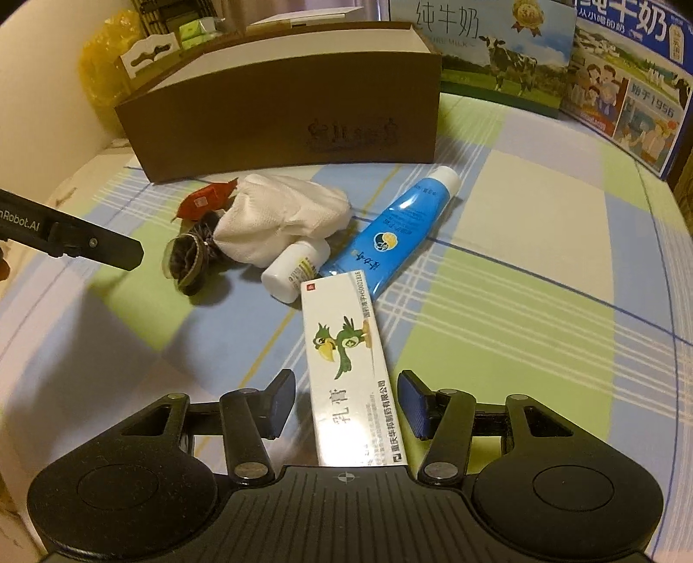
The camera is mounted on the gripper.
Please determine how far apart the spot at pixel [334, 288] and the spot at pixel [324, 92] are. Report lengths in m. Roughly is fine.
0.20 m
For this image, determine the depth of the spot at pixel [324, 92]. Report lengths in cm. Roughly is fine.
25 cm
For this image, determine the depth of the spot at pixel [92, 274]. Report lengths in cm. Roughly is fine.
26 cm
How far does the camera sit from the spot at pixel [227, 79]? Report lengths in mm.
234 mm
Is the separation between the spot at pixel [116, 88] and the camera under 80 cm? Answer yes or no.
no
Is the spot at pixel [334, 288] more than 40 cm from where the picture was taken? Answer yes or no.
no
